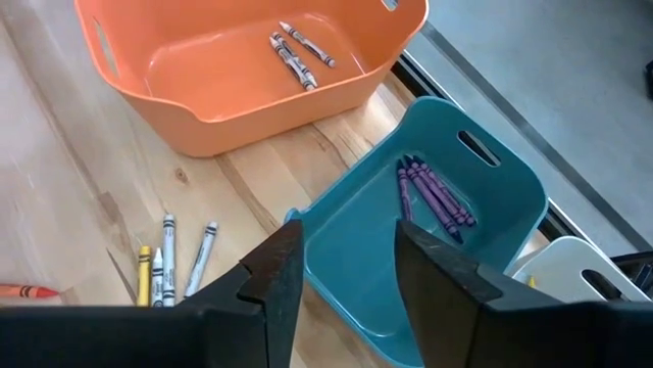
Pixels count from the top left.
Operator: Turned upside down by a half turn, would the image show the purple crayon at (441,214) in its right half?
Robot: No.
Operator: To push the orange bin at (185,55) off the nearer of the photo's left and right edges, which side of it do I poke, left or right?
Robot: Right.
Operator: Sweeping your eyes right to left across the picture, which one do you see second, the yellow crayon at (144,255) or the purple crayon at (441,214)?
Robot: The yellow crayon.
